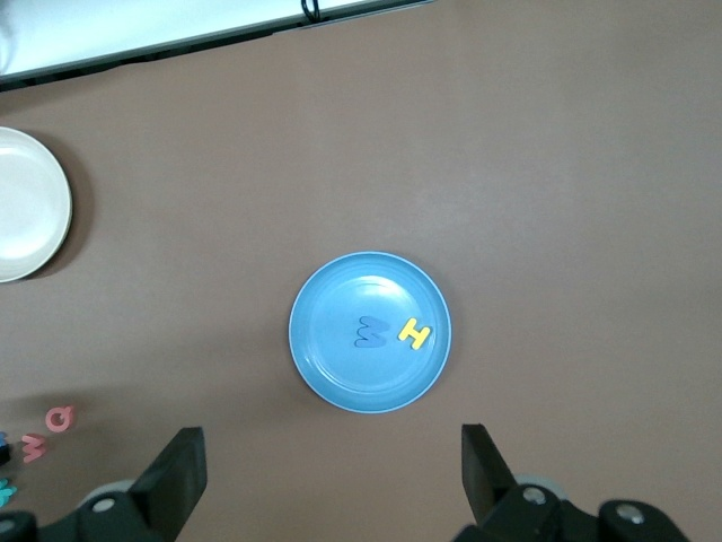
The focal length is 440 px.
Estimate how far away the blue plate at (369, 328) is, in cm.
53.8
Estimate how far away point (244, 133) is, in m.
0.559
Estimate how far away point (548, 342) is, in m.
0.547
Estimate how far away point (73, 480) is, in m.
0.573
